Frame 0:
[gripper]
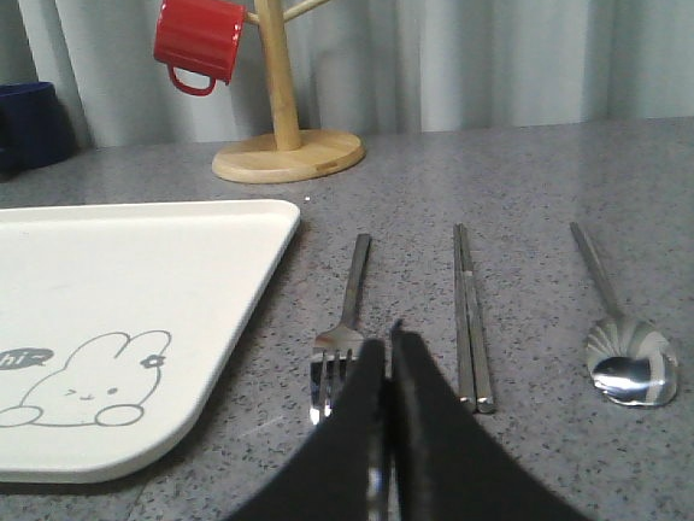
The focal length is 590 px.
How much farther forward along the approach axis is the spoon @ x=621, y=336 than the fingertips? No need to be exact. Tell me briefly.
About 14 cm.
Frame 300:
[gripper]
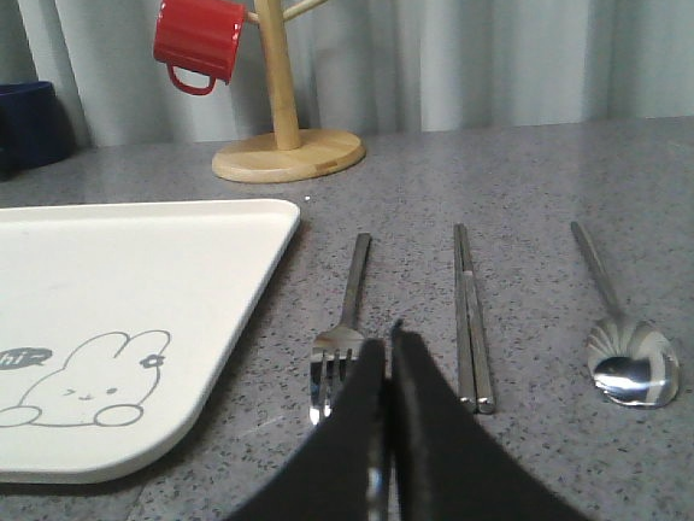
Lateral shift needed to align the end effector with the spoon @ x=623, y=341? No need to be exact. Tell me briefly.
Something like 10 cm to the right.
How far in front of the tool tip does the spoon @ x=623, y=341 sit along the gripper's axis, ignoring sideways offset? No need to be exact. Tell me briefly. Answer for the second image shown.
13 cm in the pointing direction.
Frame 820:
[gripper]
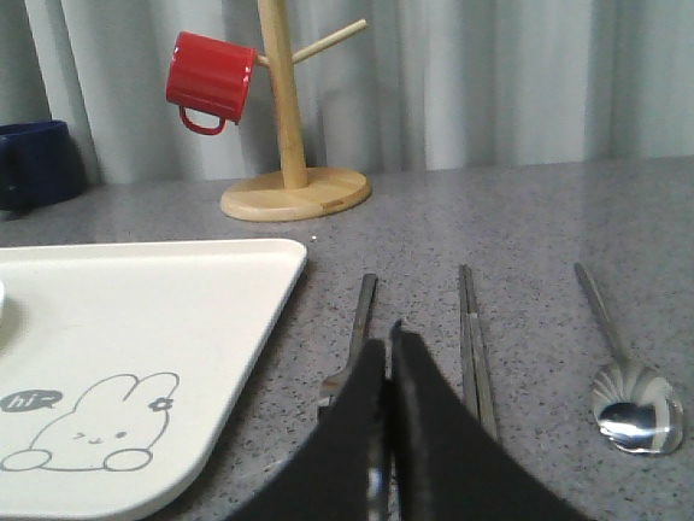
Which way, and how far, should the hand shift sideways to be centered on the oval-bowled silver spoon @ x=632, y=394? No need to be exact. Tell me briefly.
Just about 11 cm to the right.
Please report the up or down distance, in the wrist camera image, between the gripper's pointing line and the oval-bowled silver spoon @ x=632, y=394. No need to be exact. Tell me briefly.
Estimate: 9 cm down.
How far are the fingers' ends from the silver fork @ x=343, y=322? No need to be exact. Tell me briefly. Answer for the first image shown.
Roughly 19 cm.
